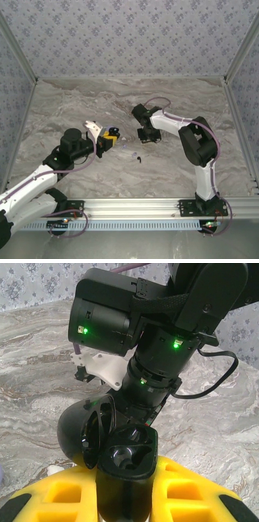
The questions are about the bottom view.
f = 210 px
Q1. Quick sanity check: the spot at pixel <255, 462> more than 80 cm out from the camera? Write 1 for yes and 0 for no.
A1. 0

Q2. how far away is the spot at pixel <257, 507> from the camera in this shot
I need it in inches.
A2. roughly 12.2 in

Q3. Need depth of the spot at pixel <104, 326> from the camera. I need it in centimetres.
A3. roughly 19.1 cm

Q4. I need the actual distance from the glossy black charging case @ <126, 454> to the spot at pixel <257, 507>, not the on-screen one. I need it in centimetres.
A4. roughly 33.1 cm

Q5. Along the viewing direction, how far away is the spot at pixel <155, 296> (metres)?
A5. roughly 0.185 m

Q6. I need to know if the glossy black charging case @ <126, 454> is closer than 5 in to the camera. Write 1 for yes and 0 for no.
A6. 1

